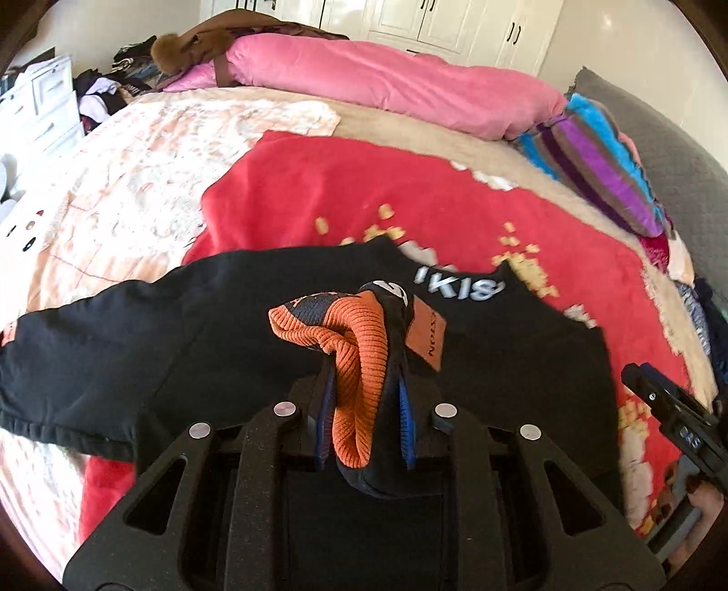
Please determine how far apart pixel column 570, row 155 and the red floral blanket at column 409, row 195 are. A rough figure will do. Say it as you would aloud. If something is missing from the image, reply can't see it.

Twenty-two inches.

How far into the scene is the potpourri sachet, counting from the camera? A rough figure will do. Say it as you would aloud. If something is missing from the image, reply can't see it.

can't see it

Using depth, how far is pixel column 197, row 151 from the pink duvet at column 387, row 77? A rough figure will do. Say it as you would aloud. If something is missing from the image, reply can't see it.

Eighteen inches.

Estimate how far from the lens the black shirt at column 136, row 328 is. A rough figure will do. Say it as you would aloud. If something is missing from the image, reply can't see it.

Six inches.

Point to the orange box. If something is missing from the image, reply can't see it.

can't see it

